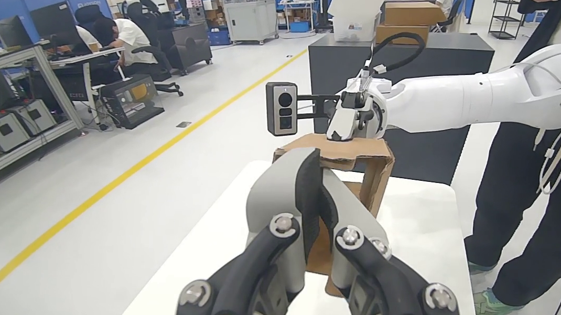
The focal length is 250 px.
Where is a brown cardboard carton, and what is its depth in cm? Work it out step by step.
Position in the image: (400, 13)
Edges: (385, 13), (443, 13)
Apparent size = 443 - 385 = 58 px
True size: about 22.3 cm
Distance from the camera = focal length * true size / apparent size = 250 * 22.3 / 58 = 96.1 cm
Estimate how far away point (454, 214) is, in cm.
57.1
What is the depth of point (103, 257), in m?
1.308
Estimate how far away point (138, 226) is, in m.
1.472
